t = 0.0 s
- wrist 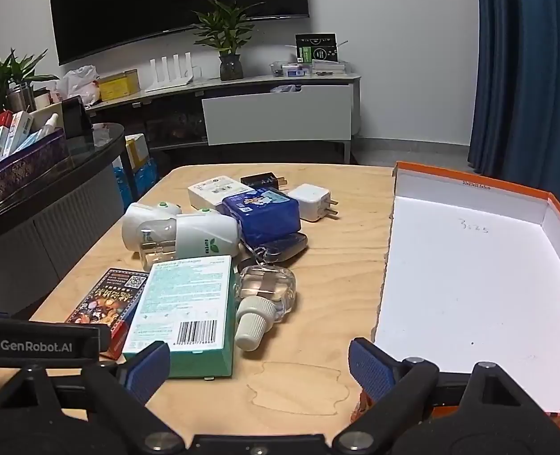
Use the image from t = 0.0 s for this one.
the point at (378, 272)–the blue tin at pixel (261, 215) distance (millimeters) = 117
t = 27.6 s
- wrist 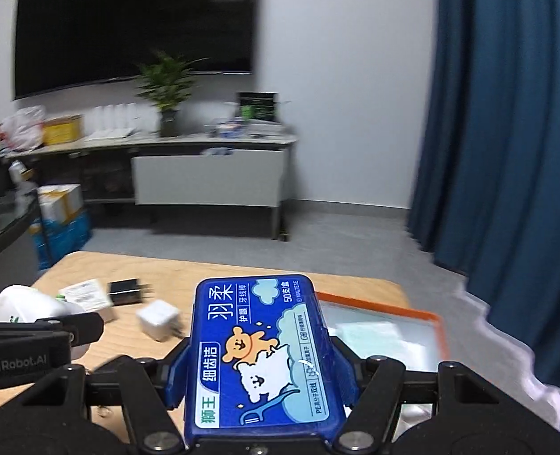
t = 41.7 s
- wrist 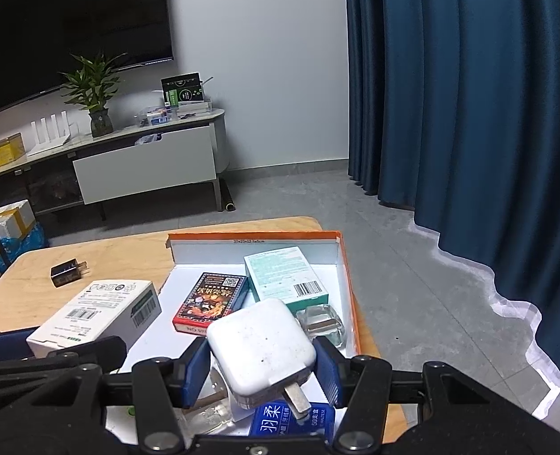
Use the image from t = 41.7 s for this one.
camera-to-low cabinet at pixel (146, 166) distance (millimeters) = 1269
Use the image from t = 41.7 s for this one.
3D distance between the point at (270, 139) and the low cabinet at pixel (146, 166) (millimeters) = 742
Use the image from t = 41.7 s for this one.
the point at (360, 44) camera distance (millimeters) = 1415
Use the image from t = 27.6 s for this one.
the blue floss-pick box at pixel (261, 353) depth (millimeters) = 111
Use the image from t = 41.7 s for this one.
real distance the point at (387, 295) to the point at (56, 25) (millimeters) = 1891
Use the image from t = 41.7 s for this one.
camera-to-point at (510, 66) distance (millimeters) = 702
